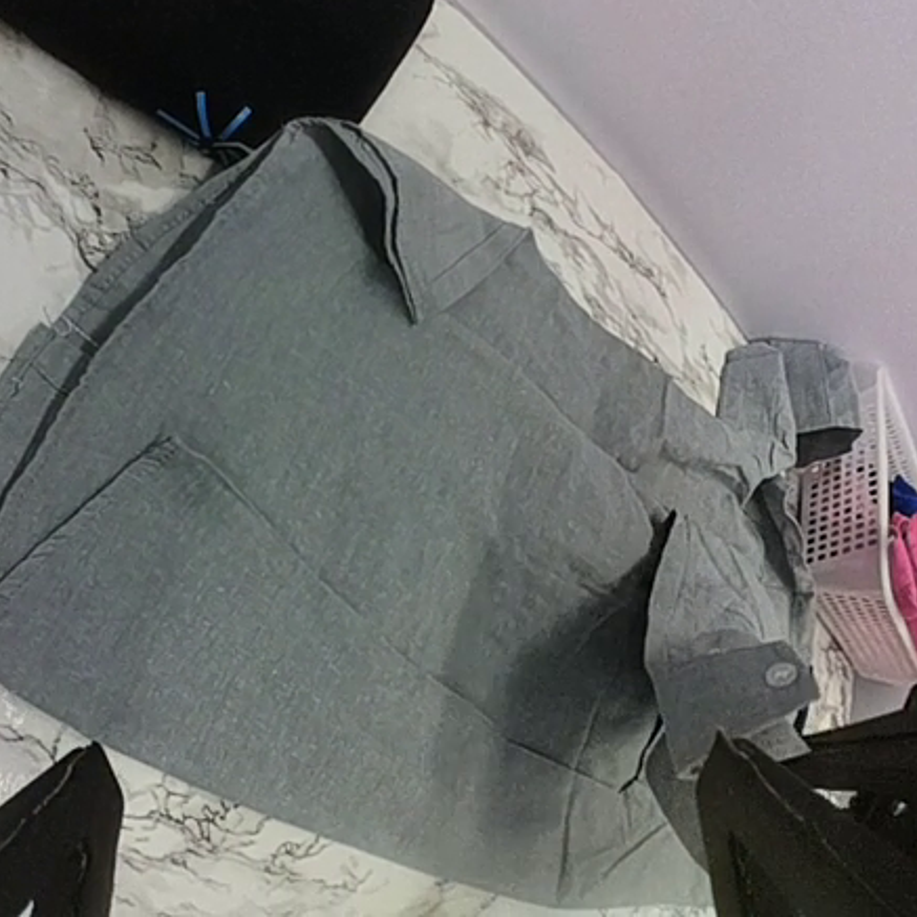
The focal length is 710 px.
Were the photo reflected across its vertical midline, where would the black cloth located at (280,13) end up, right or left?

right

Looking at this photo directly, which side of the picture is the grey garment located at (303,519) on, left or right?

left

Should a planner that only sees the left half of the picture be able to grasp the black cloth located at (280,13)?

yes

